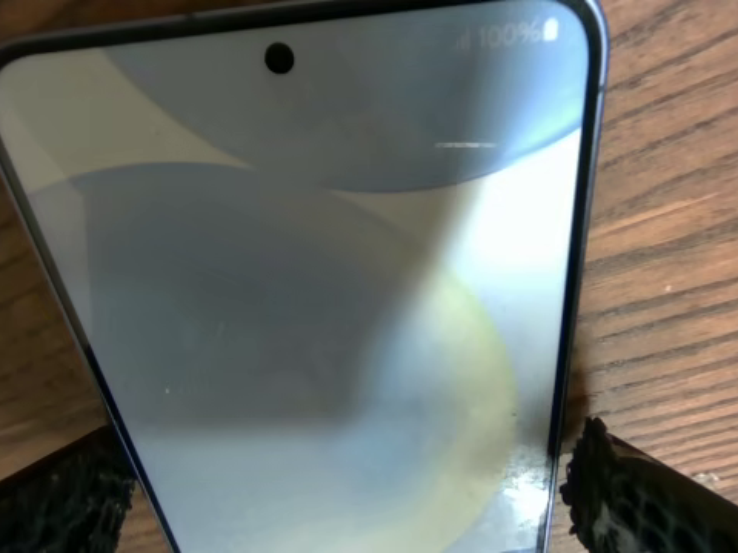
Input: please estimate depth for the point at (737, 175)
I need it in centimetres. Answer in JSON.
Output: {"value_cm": 7.6}
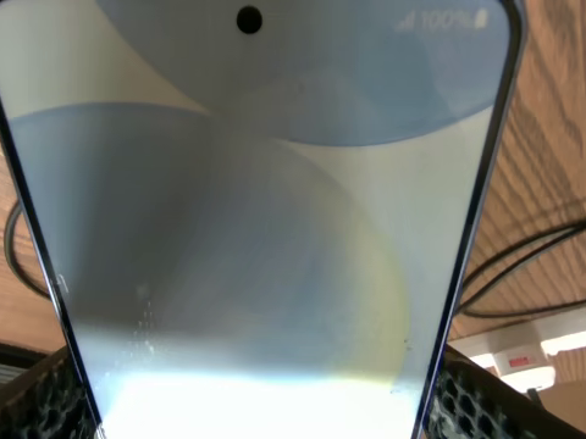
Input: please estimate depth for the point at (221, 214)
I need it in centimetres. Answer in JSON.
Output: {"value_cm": 6.4}
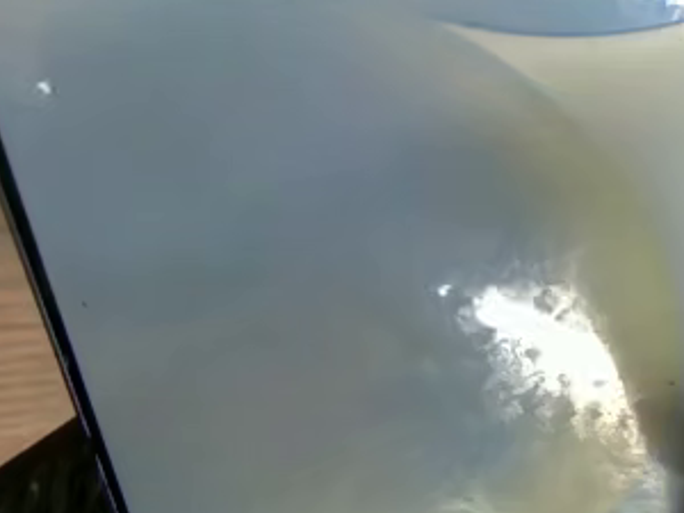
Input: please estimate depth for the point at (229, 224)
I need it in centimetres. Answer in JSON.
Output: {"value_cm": 7.1}
